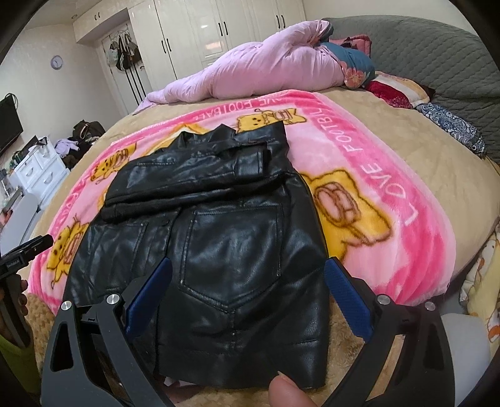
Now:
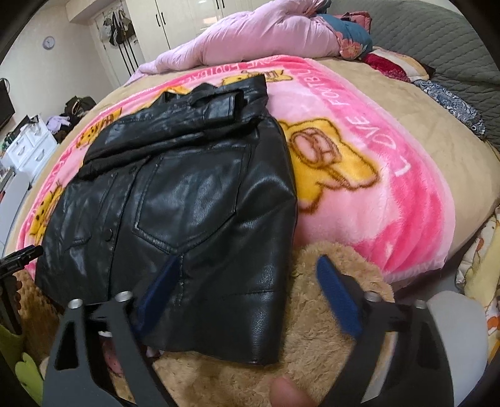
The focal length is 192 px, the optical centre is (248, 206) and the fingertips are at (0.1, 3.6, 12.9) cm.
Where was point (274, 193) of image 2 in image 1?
[313, 259]
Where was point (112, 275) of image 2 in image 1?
[158, 325]
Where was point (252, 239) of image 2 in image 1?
[297, 298]
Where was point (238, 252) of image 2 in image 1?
[285, 308]
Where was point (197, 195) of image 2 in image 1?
[239, 255]
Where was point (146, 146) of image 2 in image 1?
[175, 198]
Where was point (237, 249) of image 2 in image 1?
[284, 305]
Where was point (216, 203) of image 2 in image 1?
[260, 265]
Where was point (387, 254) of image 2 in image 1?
[397, 293]
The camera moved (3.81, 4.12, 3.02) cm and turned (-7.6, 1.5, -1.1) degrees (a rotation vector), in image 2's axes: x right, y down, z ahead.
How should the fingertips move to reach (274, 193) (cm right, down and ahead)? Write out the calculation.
In image 1: (313, 259)
Lens distortion: too large to triangulate
Depth ≈ 16.3 cm
Right of the camera = (x - centre x) · depth / focal length = (274 - 248) · 16.3 / 192 = 2.2 cm
Down from the camera = (y - centre y) · depth / focal length = (193 - 206) · 16.3 / 192 = -1.1 cm
From the fingertips = (right, down, depth) - fingertips = (2.2, -1.1, 16.3) - (0.1, 3.6, 12.9) = (2.1, -4.7, 3.4) cm
Between the fingers? no
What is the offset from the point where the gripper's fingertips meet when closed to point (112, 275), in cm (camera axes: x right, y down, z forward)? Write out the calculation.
In image 1: (158, 325)
Lens distortion: too large to triangulate
Depth ≈ 16.8 cm
Right of the camera ≈ -15.5 cm
Down from the camera ≈ 7.8 cm
From the fingertips = (right, down, depth) - fingertips = (-15.5, 7.8, 16.8) - (0.1, 3.6, 12.9) = (-15.6, 4.2, 3.9) cm
Between the fingers? no
